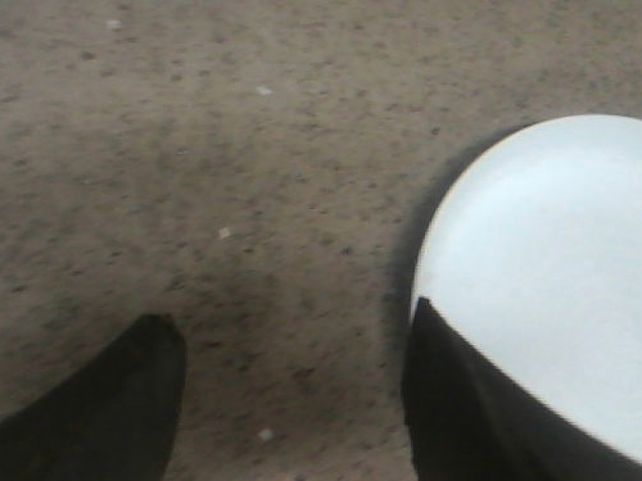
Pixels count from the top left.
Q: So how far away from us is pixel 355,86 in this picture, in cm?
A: 24.6 cm
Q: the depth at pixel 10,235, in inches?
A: 7.9 in
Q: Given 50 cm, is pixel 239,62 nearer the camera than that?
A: yes
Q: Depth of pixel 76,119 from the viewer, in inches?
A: 8.4 in
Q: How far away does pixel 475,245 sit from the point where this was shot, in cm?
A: 23.6 cm
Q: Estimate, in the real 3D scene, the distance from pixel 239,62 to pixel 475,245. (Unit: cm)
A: 11.2 cm
